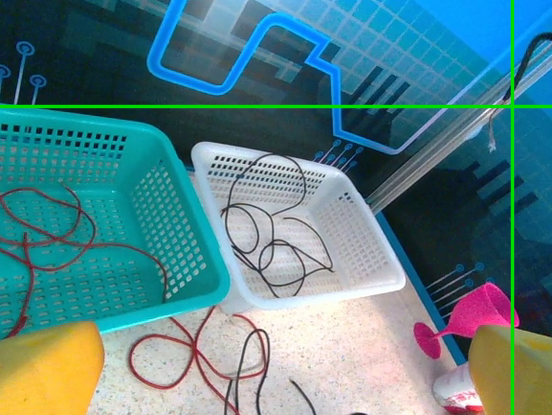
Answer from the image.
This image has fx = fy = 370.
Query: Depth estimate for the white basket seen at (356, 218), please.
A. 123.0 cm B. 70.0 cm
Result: B.
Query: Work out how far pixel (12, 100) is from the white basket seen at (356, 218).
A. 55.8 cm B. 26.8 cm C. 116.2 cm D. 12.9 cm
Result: A.
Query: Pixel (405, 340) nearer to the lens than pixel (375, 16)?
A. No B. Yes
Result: A.
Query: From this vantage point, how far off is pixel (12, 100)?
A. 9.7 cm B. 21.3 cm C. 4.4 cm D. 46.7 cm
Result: D.
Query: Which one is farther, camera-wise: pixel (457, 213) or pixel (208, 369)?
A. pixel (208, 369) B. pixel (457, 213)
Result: B.
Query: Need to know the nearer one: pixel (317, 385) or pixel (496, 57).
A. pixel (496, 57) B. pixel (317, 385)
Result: B.
